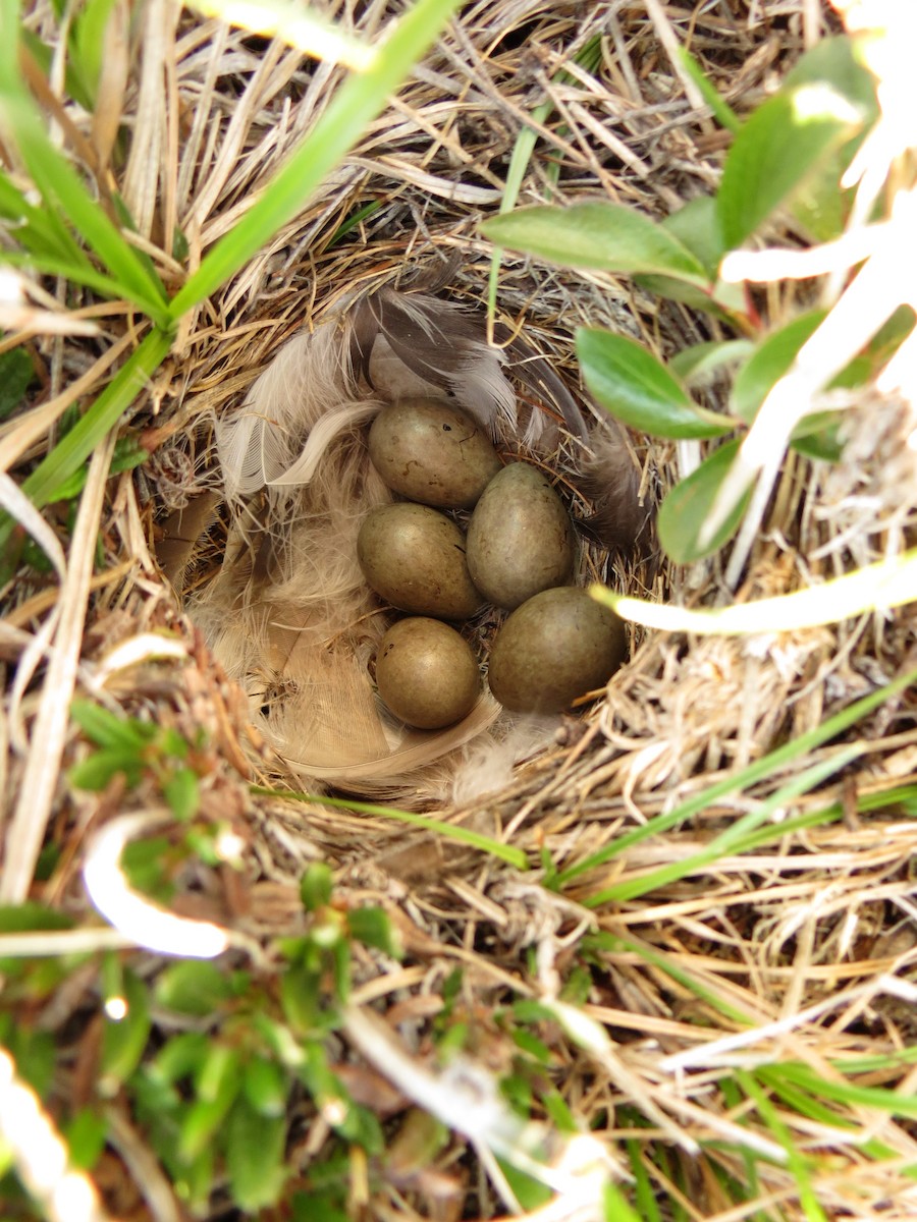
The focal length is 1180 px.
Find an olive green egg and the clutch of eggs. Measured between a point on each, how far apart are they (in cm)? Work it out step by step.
Olive green egg: pixel (520, 537), depth ≈ 16.0 cm
Clutch of eggs: pixel (475, 574), depth ≈ 16.7 cm
Offset across the image ≈ 0.8 cm
Depth offset = 16.7 − 16.0 = 0.7 cm
Straight-line distance = √(offset across the image² + depth offset²) = √(0.8² + 0.7²) = 1.1 cm
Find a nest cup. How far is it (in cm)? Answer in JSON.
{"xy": [332, 494], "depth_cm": 17.5}
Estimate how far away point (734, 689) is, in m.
0.112
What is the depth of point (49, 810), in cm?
10.1
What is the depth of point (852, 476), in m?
0.108
